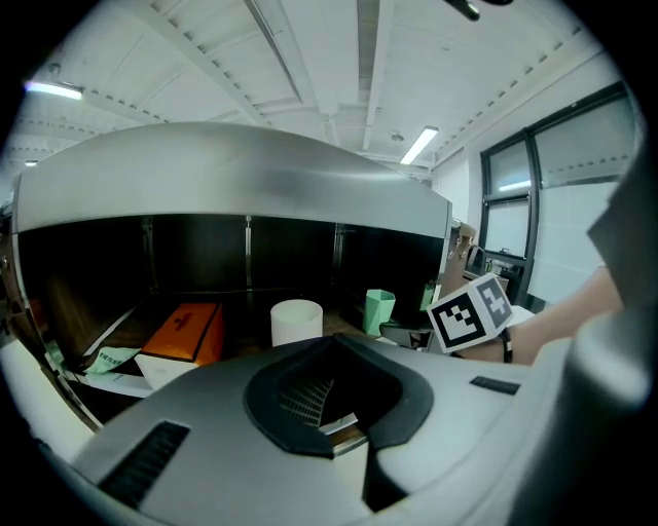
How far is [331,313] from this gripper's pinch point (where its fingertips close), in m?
0.32

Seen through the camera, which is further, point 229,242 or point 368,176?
point 229,242

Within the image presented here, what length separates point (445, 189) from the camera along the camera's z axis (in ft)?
8.54

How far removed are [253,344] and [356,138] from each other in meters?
3.30

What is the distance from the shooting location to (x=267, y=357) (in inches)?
2.92

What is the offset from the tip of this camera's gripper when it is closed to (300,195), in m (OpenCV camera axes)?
(-0.034, -0.112, 0.019)

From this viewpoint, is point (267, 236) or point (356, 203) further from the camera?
point (267, 236)

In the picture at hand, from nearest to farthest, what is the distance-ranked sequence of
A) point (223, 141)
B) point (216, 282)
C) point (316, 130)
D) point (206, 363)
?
point (223, 141), point (206, 363), point (216, 282), point (316, 130)

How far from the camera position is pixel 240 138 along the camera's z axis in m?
0.09

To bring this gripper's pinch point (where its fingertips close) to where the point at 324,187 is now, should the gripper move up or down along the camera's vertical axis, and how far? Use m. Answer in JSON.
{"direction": "up", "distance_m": 0.123}

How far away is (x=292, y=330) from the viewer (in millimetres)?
205

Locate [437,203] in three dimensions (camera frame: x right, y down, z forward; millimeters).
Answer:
(188, -103, 233)

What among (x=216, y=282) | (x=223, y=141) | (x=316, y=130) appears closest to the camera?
(x=223, y=141)

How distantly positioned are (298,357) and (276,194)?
12.0cm

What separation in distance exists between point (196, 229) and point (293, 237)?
1.105 feet

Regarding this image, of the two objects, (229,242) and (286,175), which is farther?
(229,242)

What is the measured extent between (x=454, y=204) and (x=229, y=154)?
11.221ft

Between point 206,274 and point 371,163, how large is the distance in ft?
1.89

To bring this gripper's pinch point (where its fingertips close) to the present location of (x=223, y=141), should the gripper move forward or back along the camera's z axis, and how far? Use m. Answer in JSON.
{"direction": "back", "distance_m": 0.022}

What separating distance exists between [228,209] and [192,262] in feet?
1.63

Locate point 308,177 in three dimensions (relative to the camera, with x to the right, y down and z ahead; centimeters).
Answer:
(-1.9, -7.6, 12.8)

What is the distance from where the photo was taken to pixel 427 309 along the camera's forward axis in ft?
0.58

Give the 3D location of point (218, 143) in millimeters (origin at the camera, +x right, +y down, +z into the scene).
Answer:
(-87, -92, 86)

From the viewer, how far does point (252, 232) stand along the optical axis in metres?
0.50

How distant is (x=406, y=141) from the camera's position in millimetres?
2313

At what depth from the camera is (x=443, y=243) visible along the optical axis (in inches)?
10.65

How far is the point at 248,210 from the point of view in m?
0.11
